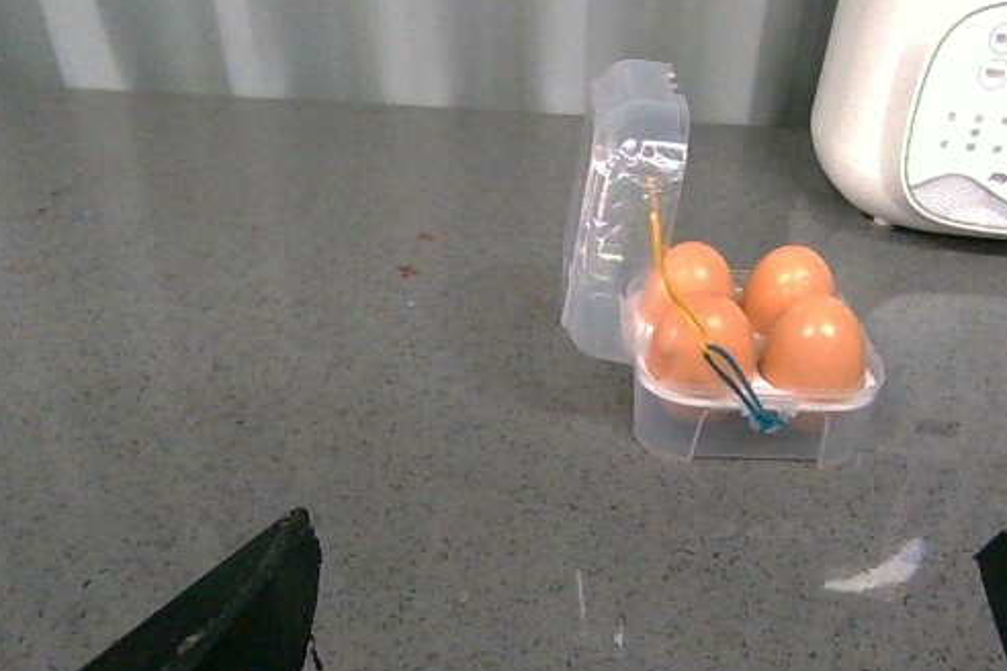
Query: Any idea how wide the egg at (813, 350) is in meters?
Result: 0.039 meters
